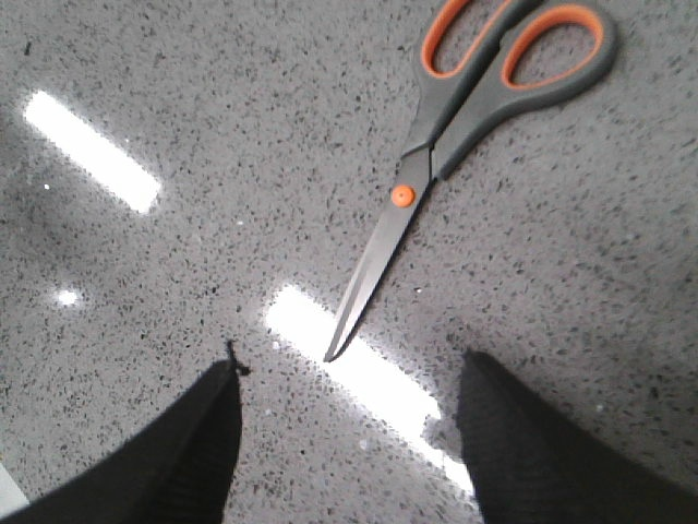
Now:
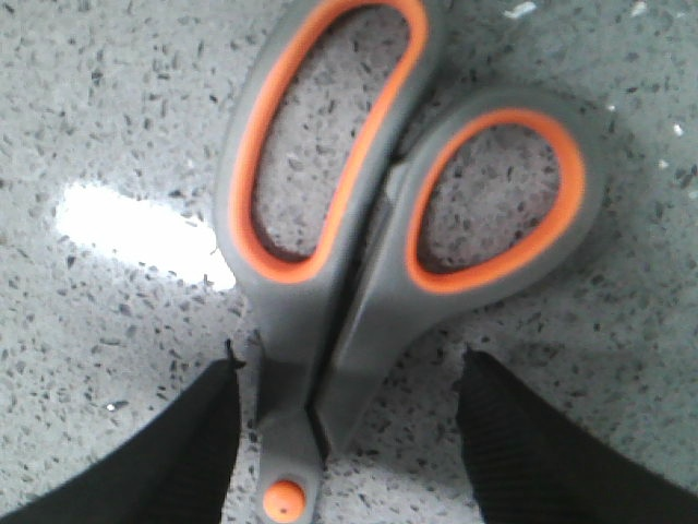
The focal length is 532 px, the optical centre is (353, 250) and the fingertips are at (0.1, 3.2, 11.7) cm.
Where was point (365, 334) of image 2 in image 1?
[470, 109]
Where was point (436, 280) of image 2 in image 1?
[515, 85]
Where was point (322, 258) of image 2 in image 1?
[458, 68]
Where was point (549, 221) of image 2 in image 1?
[586, 59]
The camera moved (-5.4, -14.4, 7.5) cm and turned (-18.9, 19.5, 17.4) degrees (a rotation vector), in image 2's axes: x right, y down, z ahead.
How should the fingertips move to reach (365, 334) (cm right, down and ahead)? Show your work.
Same point in image 1: (470, 109)
Lens distortion: small
Without the rotation = (470, 109) rotated by (18.9, -19.5, -17.4) degrees = (206, -109)
Shift in y = -109 - 334 = -443 px
Pixels from centre = -109 - 250 = -359 px
Depth = (focal length * move down - pixels from centre * move ahead) / shift = (532 * (-14.4) - (-359) * 7.5) / (-443) = (-7660.8 - (-2692.5)) / (-443) = -4968.3 / (-443) = 11.2 cm
Right of the camera = (x - centre x) * depth / focal length = (365 - 353) * 11.2 / 532 = 0.3 cm
Down from the camera = (y - centre y) * depth / focal length = (334 - 250) * 11.2 / 532 = 1.8 cm
Offset = (right, down, depth) - fingertips = (0.3, 1.8, 11.2) - (0.1, 3.2, 11.7) = (0.2, -1.4, -0.5) cm
Would the fingertips close on that exact spot? maybe
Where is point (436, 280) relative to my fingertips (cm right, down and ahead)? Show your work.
Same point in image 1: (515, 85)
Lens distortion: small
Without the rotation = (515, 85) rotated by (18.9, -19.5, -17.4) degrees = (248, -149)
Shift in y = -149 - 280 = -429 px
Pixels from centre = -149 - 250 = -399 px
Depth = (focal length * move down - pixels from centre * move ahead) / shift = (532 * (-14.4) - (-399) * 7.5) / (-429) = (-7660.8 - (-2992.5)) / (-429) = -4668.3 / (-429) = 10.9 cm
Right of the camera = (x - centre x) * depth / focal length = (436 - 353) * 10.9 / 532 = 1.7 cm
Down from the camera = (y - centre y) * depth / focal length = (280 - 250) * 10.9 / 532 = 0.6 cm
Offset = (right, down, depth) - fingertips = (1.7, 0.6, 10.9) - (0.1, 3.2, 11.7) = (1.6, -2.6, -0.8) cm
Would the fingertips close on that exact spot? no
